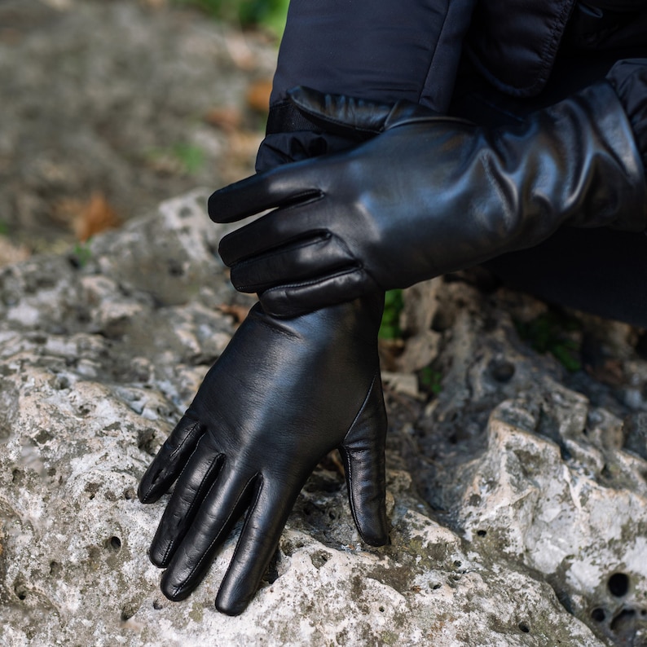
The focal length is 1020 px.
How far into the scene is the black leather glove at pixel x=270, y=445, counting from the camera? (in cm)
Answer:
52.8
